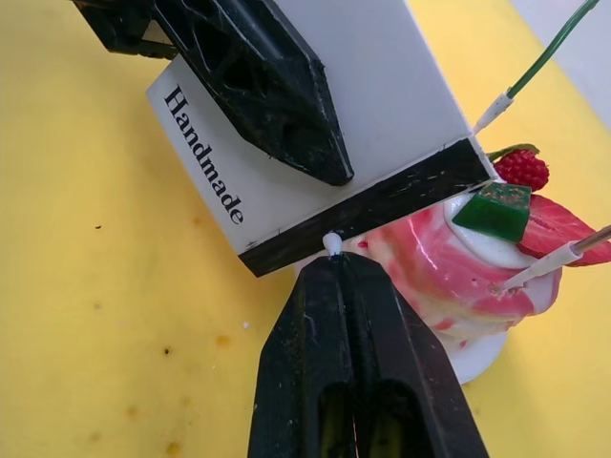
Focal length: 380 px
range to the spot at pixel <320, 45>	10 centimeters
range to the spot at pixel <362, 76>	10 centimeters
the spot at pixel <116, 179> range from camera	19 centimeters
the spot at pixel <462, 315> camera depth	14 centimeters
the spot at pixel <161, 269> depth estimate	17 centimeters
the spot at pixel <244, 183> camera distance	12 centimeters
